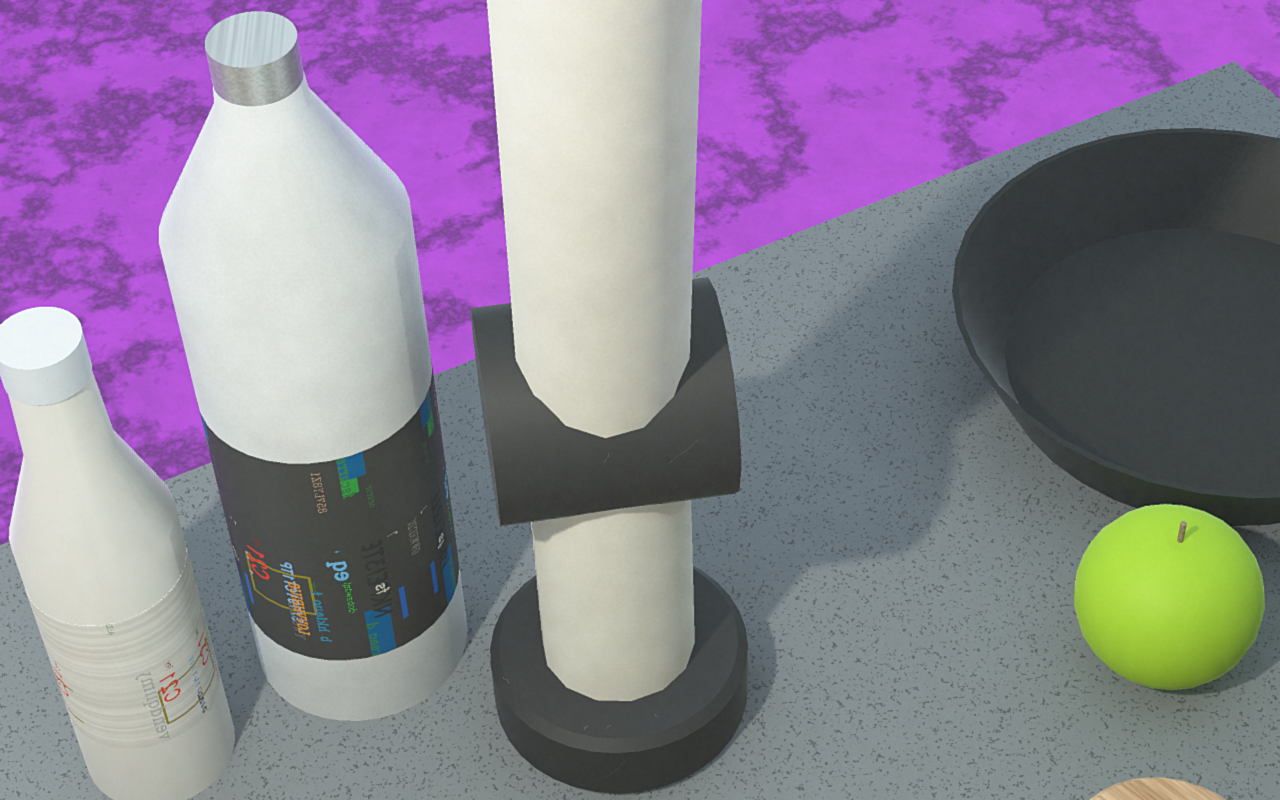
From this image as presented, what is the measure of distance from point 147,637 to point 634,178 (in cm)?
29.3

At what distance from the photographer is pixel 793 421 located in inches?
41.60

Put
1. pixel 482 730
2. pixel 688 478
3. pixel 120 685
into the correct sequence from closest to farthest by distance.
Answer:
pixel 688 478 < pixel 120 685 < pixel 482 730

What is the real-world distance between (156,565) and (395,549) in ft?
0.311

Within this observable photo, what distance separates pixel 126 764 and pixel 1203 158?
22.91 inches

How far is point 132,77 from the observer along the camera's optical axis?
2.761m

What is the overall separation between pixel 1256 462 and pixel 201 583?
46.4 cm

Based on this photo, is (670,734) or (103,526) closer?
(103,526)

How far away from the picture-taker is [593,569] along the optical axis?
33.47 inches

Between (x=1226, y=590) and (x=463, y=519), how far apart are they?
329 mm

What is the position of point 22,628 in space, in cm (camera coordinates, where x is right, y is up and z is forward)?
(-26.2, -9.7, 98.7)

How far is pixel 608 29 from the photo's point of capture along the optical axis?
0.618 m

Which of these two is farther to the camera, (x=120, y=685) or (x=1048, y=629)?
(x=1048, y=629)

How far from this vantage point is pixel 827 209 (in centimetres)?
255.6

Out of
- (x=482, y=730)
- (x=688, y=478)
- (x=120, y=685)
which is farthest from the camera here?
(x=482, y=730)

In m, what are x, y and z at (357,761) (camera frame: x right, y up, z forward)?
(-0.113, -0.145, 0.933)

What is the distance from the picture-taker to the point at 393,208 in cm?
80.1

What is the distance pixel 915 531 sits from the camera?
3.309ft

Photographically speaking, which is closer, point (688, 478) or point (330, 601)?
point (688, 478)

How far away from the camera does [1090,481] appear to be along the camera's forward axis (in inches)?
39.84

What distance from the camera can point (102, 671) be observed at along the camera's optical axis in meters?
0.858

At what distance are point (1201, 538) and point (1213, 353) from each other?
0.603 feet

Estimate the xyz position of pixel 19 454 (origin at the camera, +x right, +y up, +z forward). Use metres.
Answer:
(-0.624, -0.055, 2.336)
